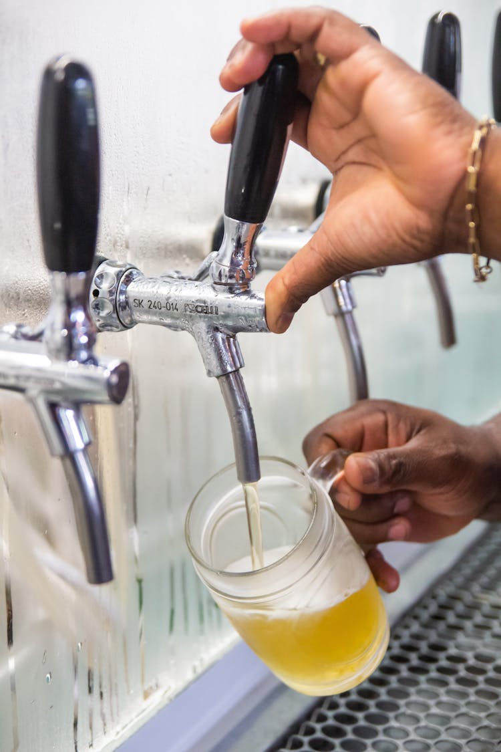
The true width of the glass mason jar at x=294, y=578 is 75 mm.
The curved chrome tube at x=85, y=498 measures 11 mm across.
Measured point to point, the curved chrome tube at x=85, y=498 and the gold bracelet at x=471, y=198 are 217 mm apart.
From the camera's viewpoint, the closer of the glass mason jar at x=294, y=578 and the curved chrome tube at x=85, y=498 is the curved chrome tube.
